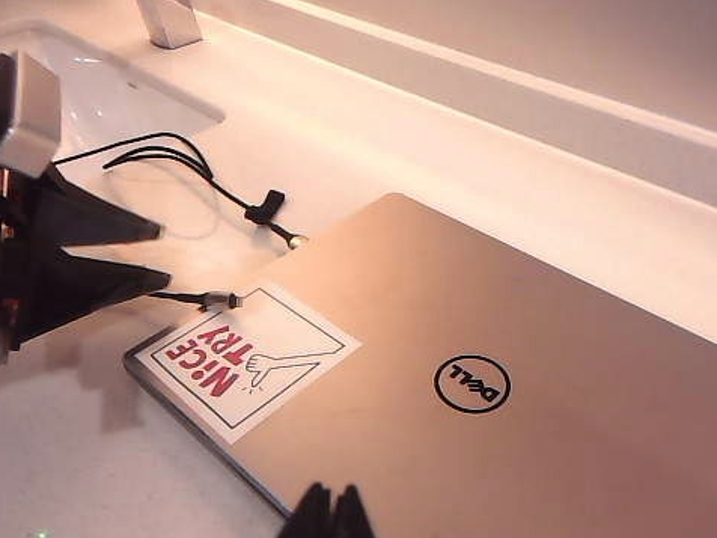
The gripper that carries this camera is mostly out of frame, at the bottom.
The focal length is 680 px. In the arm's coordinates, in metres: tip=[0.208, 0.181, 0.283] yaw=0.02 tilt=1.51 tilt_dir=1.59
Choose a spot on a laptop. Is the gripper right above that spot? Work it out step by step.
Laptop: pixel (547, 446)
Going straight down, the gripper lands: below the image
Offset right in the image ~ 0.080 m
Offset up in the image ~ 0.161 m
Image right, in the arm's axes = (cos(yaw), sin(yaw)) = (cos(0.02), sin(0.02)) = (1.000, 0.020)
Image up, in the arm's axes = (-sin(yaw), cos(yaw)) = (-0.020, 1.000)
Move = offset right * image right + offset up * image up = 0.080 * (1.000, 0.020) + 0.161 * (-0.020, 1.000) = (0.077, 0.163) m
Target = tip + move = (0.208, 0.181) + (0.077, 0.163) = (0.285, 0.344) m
Distance to move = sqrt(0.077**2 + 0.163**2) = 0.180 m
Lined up (within 0.02 m)? 0.180 >= 0.02, so no
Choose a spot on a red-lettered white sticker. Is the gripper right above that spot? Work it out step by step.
Red-lettered white sticker: pixel (238, 362)
Going straight down, the gripper lands: below the image
Offset right in the image ~ -0.082 m
Offset up in the image ~ 0.215 m
Image right, in the arm's axes = (cos(yaw), sin(yaw)) = (cos(0.02), sin(0.02)) = (1.000, 0.020)
Image up, in the arm's axes = (-sin(yaw), cos(yaw)) = (-0.020, 1.000)
Move = offset right * image right + offset up * image up = -0.082 * (1.000, 0.020) + 0.215 * (-0.020, 1.000) = (-0.086, 0.213) m
Target = tip + move = (0.208, 0.181) + (-0.086, 0.213) = (0.122, 0.394) m
Distance to move = sqrt((-0.086)**2 + 0.213**2) = 0.230 m
Lined up (within 0.02 m)? 0.230 >= 0.02, so no
